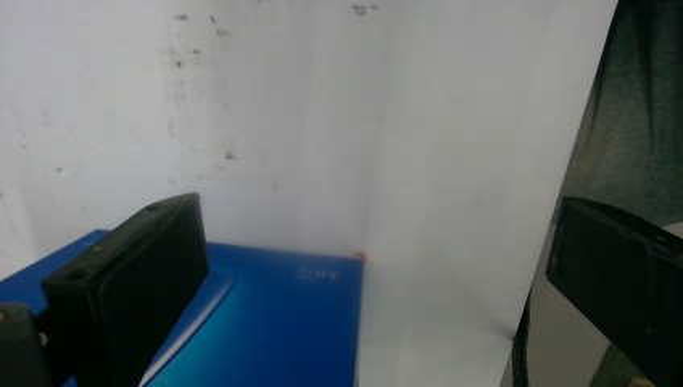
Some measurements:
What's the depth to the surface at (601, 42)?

In camera coordinates, the surface at (601, 42) has a depth of 22.9 cm.

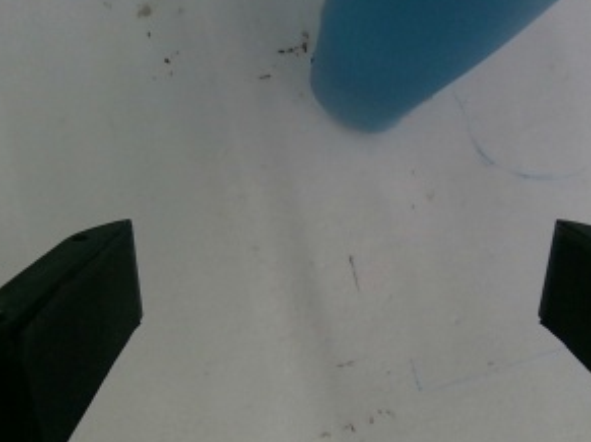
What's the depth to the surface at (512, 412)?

In camera coordinates, the surface at (512, 412) has a depth of 19.2 cm.

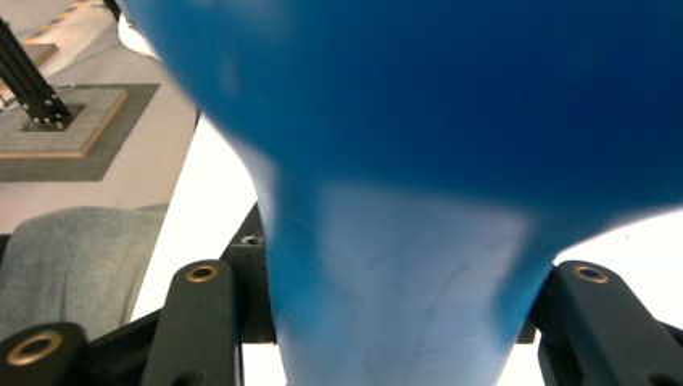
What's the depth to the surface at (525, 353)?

In camera coordinates, the surface at (525, 353) has a depth of 18.5 cm.

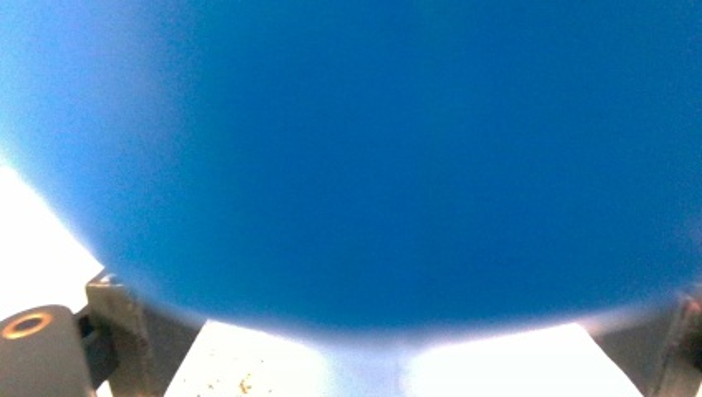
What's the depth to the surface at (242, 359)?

In camera coordinates, the surface at (242, 359) has a depth of 15.1 cm.

